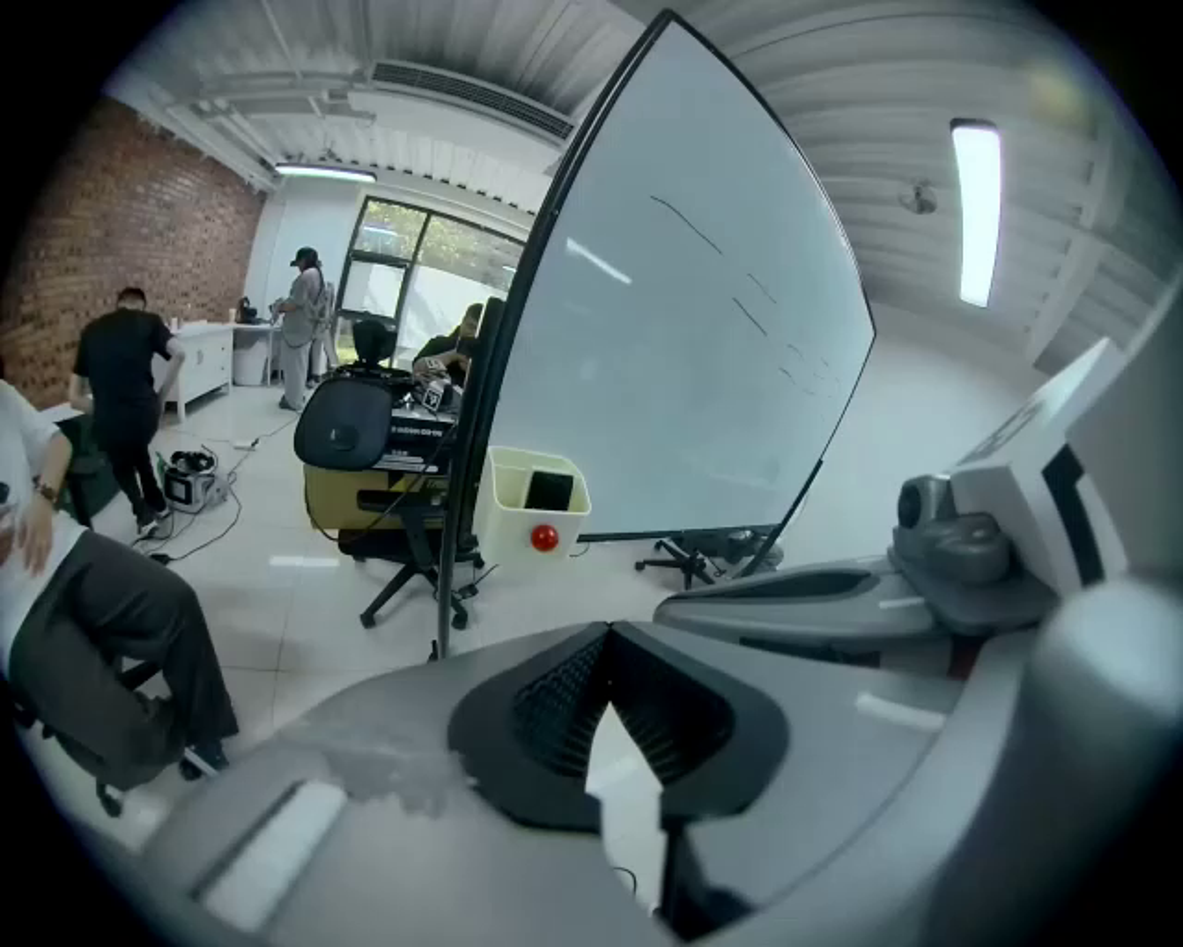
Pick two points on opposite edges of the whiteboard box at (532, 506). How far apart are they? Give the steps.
Actual size ≈ 15.2 cm
Edges: (522, 564), (543, 453)
Size in pixels = sqrt((543 - 522)^2 + (564 - 453)^2) = 113 px
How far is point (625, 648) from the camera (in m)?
0.090
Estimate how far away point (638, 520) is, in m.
0.553
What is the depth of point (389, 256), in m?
2.139
